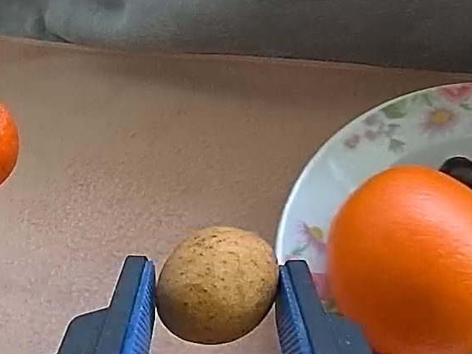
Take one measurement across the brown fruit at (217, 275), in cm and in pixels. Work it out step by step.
Actual size ≈ 2.7 cm
Endpoints: (217, 226), (217, 345)
Apparent size = 345 - 226 = 119 px
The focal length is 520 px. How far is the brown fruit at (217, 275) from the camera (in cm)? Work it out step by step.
Distance from the camera = focal length * actual size / apparent size = 520 * 2.7 / 119 = 11.8 cm
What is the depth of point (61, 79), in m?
0.386
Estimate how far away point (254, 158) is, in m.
0.280
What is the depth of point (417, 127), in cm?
23.7
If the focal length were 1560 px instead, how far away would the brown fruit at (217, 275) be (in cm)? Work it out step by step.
Distance from the camera = focal length * actual size / apparent size = 1560 * 2.7 / 119 = 35.4 cm
